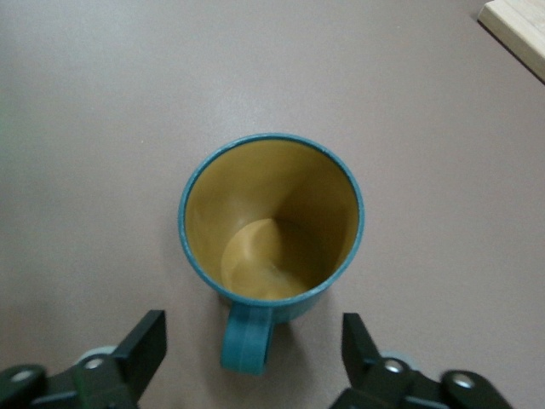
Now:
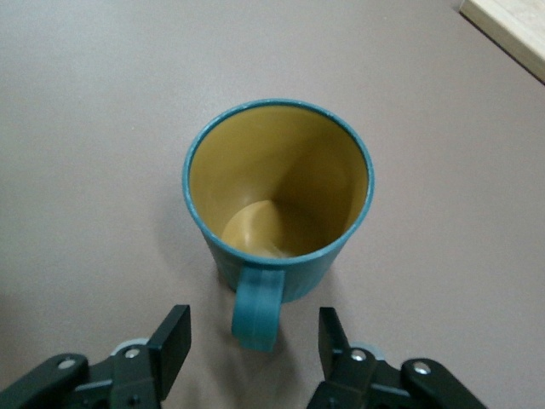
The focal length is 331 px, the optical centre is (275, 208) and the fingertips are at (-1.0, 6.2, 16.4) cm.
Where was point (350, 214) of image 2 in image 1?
[344, 244]
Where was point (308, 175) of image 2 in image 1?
[305, 200]
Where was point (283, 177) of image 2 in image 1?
[282, 200]
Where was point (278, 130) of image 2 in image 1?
[275, 161]
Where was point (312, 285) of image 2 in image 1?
[308, 307]
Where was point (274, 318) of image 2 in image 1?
[260, 353]
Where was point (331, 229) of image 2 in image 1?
[329, 252]
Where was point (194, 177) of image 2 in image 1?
[191, 211]
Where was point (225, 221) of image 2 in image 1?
[226, 241]
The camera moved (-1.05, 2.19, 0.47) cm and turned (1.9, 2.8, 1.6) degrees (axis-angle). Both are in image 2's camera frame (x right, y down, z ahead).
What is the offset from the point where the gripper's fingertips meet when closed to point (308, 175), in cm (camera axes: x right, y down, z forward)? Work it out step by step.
Same point in image 1: (305, 200)
Lens distortion: small
Corrected for the turn = (305, 200) rotated by (-1.9, -2.8, -1.6) degrees = (289, 210)
Parallax in y = 210 - 175 = 35 px
Pixels from centre = 210 - 208 = 2 px
Depth = (focal length × move down - pixels from centre × move ahead) / parallax = (331 × 2.19 - 2 × 0.47) / 35 = (724.89 - 0.94) / 35 = 723.95 / 35 = 20.7 cm
Right of the camera = (x - centre x) × depth / focal length = (308 - 275) × 20.7 / 331 = 2.1 cm
Down from the camera = (y - centre y) × depth / focal length = (175 - 208) × 20.7 / 331 = -2.1 cm
Offset = (right, down, depth) - fingertips = (2.1, -2.1, 20.7) - (-1.0, 6.2, 16.4) = (3.1, -8.3, 4.3) cm
Between the fingers? no
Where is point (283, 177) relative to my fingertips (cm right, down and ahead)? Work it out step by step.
Same point in image 1: (282, 200)
Lens distortion: small
Corrected for the turn = (282, 200) rotated by (-1.9, -2.8, -1.6) degrees = (266, 211)
Parallax in y = 211 - 177 = 34 px
Pixels from centre = 211 - 208 = 3 px
Depth = (focal length × move down - pixels from centre × move ahead) / parallax = (331 × 2.19 - 3 × 0.47) / 34 = (724.89 - 1.41) / 34 = 723.48 / 34 = 21.3 cm
Right of the camera = (x - centre x) × depth / focal length = (283 - 275) × 21.3 / 331 = 0.5 cm
Down from the camera = (y - centre y) × depth / focal length = (177 - 208) × 21.3 / 331 = -2.0 cm
Offset = (right, down, depth) - fingertips = (0.5, -2.0, 21.3) - (-1.0, 6.2, 16.4) = (1.5, -8.2, 4.9) cm
Between the fingers? no
